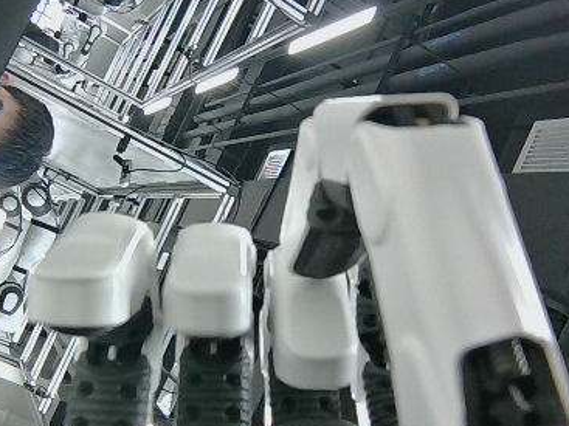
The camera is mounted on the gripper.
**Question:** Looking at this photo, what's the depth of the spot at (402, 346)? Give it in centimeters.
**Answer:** 10.3 centimeters, roughly.

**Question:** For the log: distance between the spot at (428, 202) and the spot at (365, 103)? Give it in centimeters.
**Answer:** I'd say 2.5 centimeters.

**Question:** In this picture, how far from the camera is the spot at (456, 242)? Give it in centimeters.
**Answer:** Approximately 10.4 centimeters.

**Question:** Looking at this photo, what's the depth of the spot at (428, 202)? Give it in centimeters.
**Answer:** Approximately 10.9 centimeters.

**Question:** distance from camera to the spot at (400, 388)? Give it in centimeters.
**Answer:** Close to 10.4 centimeters.

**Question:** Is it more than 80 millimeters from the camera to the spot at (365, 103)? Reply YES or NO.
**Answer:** YES.

